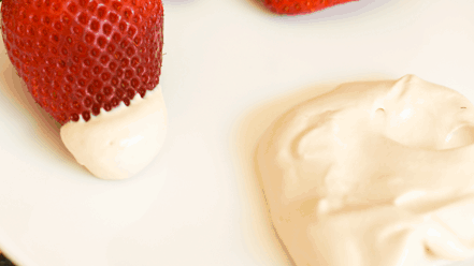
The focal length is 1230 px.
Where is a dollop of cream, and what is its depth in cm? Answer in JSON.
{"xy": [119, 136], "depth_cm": 30.4}
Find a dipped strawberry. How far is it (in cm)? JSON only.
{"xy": [89, 48], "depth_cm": 30.3}
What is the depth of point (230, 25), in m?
0.351
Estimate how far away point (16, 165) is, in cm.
30.6
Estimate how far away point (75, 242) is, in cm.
29.2
